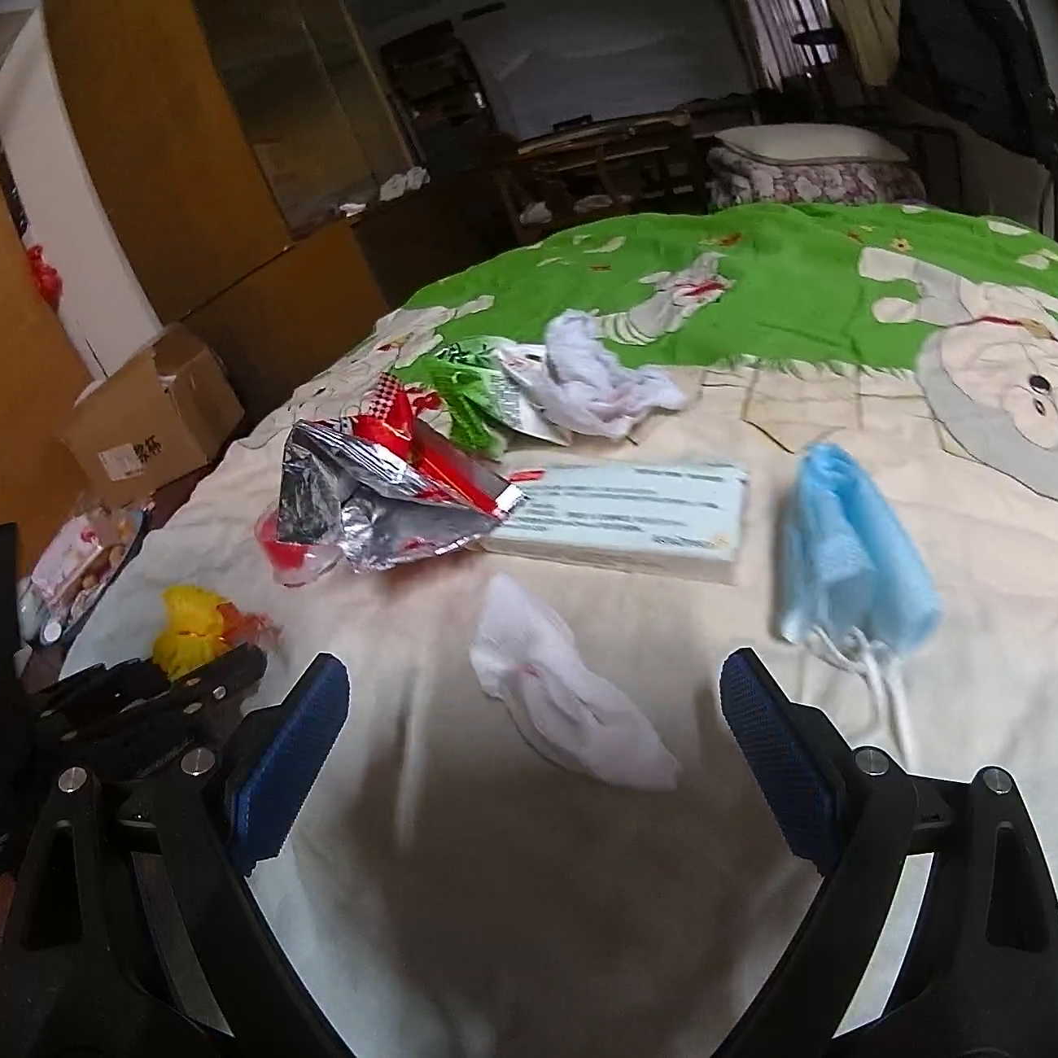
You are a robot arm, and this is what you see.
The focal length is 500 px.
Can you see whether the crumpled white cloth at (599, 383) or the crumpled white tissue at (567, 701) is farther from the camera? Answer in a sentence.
Looking at the crumpled white cloth at (599, 383) and the crumpled white tissue at (567, 701), the one further back is the crumpled white cloth.
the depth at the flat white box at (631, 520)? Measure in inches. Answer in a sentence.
The distance between the lens and the flat white box at (631, 520) is 7 in.
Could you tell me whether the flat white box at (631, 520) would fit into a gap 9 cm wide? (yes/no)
yes
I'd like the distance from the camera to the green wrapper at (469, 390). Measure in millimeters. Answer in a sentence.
The camera sees the green wrapper at (469, 390) at a depth of 228 mm.
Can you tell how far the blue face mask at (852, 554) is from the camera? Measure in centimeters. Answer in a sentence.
From where the picture was taken, the blue face mask at (852, 554) is about 12 cm away.
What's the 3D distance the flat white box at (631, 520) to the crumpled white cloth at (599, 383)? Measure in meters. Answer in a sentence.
Between the flat white box at (631, 520) and the crumpled white cloth at (599, 383), the distance is 0.08 m.
